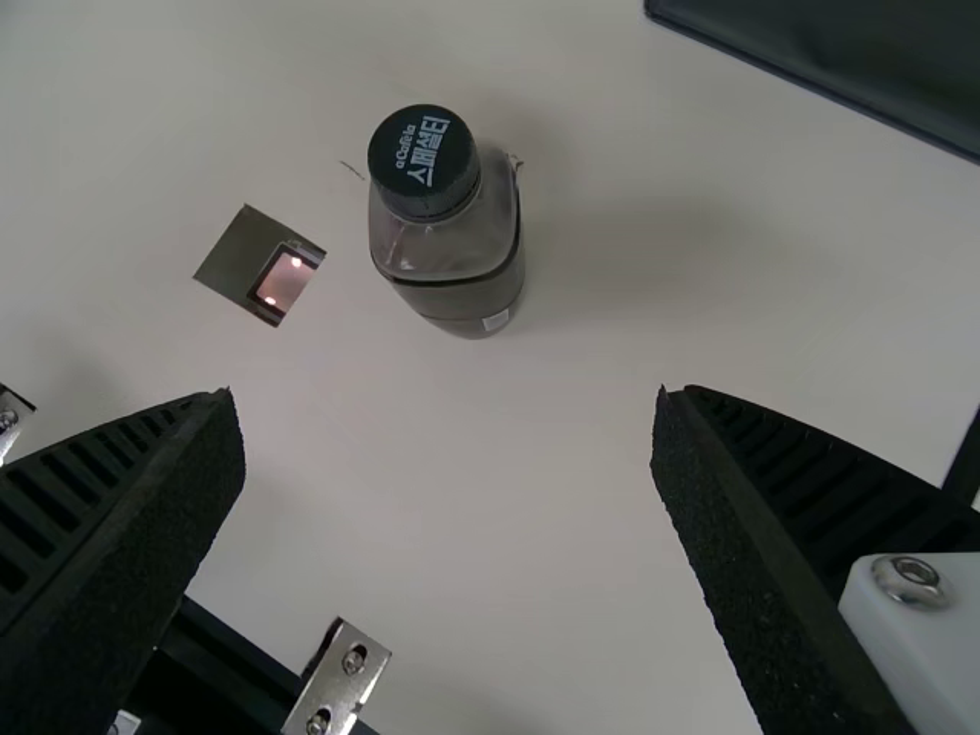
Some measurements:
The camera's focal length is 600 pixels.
1. From the black cap seen at (x=423, y=161), in which camera directions and by how much does the bottle seen at (x=444, y=207) lie? Left/right, up/down, forward/back please.
right: 7 millimetres, down: 14 millimetres, forward: 7 millimetres
2. Assess: is the black cap seen at (x=423, y=161) narrow enough for a finger spread of 20 millimetres?
nope
